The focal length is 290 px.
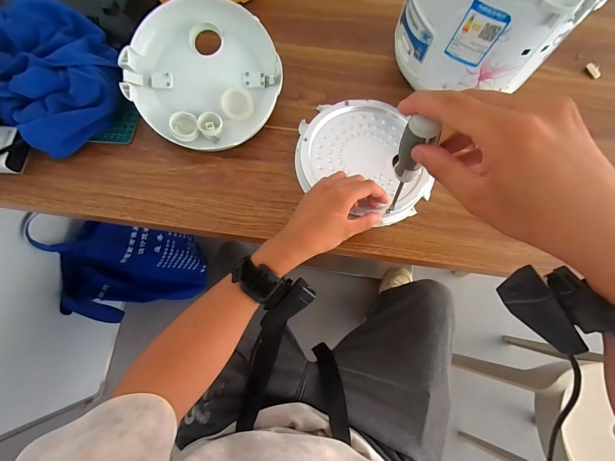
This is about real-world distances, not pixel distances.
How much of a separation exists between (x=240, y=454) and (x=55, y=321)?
0.897 m

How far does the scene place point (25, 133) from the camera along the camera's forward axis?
0.388 meters

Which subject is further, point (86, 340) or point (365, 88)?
point (86, 340)

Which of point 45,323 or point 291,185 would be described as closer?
point 291,185

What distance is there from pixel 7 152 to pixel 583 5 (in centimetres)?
71.2

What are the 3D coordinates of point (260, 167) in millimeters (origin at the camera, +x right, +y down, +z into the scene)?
(-68, -92, 421)

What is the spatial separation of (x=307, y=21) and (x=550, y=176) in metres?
0.545

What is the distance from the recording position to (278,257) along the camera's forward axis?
31.8cm

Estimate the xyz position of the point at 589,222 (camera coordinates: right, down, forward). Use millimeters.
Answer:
(149, -4, 153)

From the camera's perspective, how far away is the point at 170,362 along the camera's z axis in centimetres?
29.4

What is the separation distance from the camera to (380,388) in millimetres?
481

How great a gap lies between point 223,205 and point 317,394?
0.330 m

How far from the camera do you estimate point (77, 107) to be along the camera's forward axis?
400mm

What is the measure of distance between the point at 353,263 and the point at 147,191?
4.746ft

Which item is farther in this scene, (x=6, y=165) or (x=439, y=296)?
(x=439, y=296)

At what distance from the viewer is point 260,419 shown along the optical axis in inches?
16.41

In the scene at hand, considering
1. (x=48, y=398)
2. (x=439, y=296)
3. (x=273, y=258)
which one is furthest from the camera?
(x=48, y=398)

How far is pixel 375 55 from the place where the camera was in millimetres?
483

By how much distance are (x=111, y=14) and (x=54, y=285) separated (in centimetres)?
78.4

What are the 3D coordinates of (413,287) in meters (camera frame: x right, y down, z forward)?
(0.224, 0.121, 0.611)

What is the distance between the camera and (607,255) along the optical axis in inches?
6.08

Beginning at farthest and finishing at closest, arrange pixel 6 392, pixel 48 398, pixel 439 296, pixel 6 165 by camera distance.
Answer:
pixel 48 398
pixel 6 392
pixel 439 296
pixel 6 165

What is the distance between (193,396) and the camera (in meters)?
0.301
